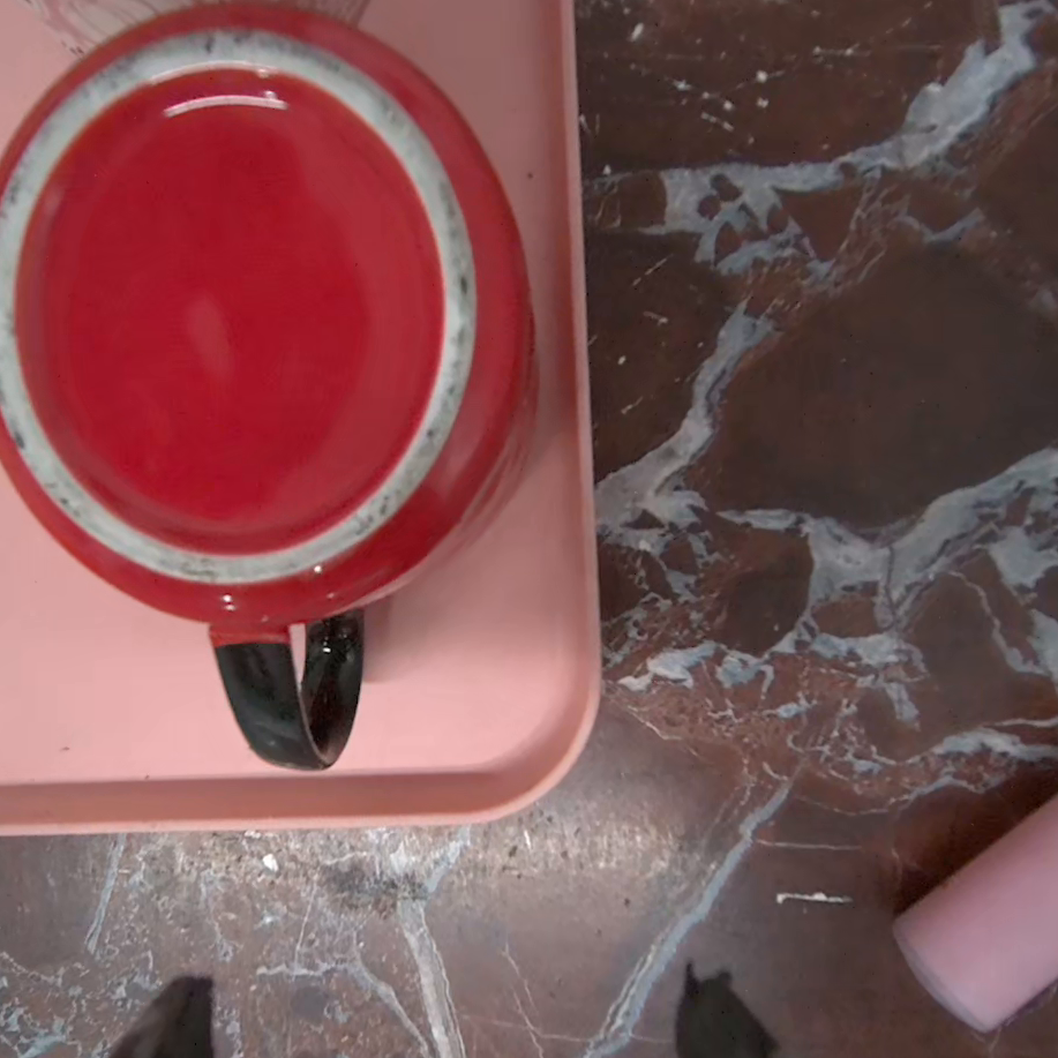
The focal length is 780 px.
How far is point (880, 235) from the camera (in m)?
0.179
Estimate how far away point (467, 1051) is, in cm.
20.7
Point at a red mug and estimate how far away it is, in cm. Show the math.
Position in the image: (252, 308)
Endpoints: (45, 97), (459, 541)
Size in the image = sqrt((459 - 45)**2 + (541 - 97)**2) = 607 px
True size ~ 8.1 cm
Depth = focal length * true size / size in the image = 780 * 8.1 / 607 = 10.4 cm
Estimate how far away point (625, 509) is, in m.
0.190
